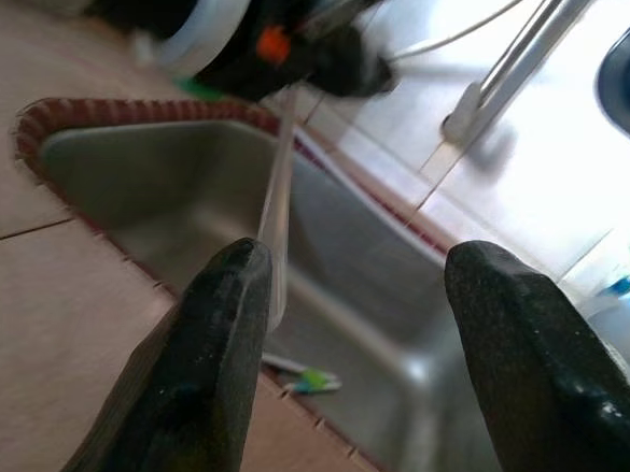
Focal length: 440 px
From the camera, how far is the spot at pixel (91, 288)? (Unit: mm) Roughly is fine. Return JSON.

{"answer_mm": 183}

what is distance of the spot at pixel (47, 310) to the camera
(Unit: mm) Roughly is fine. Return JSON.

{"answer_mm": 165}

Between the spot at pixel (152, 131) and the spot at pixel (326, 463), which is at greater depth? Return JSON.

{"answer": "spot at pixel (152, 131)"}

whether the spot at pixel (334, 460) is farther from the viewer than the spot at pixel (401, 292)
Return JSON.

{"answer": false}

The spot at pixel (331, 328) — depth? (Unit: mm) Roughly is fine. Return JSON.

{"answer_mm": 525}

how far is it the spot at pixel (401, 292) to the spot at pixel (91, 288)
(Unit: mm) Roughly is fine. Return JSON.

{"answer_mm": 381}

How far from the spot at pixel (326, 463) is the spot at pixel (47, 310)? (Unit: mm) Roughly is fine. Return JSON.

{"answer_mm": 126}

